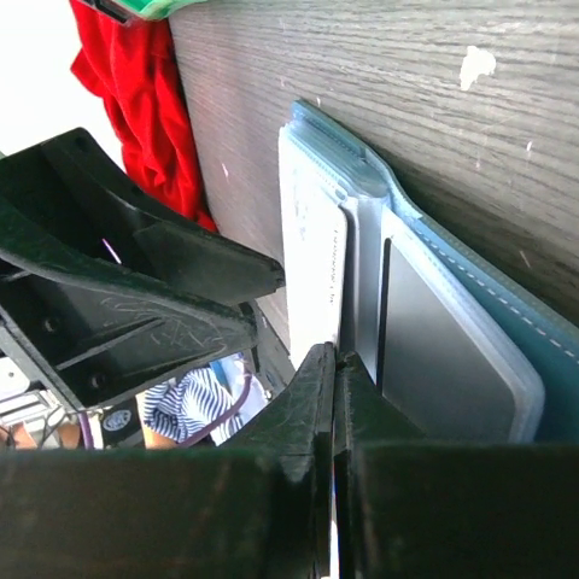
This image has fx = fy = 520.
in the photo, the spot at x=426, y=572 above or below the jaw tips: Below.
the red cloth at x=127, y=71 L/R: Left.
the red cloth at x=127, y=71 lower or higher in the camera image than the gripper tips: Higher.
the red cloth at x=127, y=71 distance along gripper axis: 29.6 centimeters.
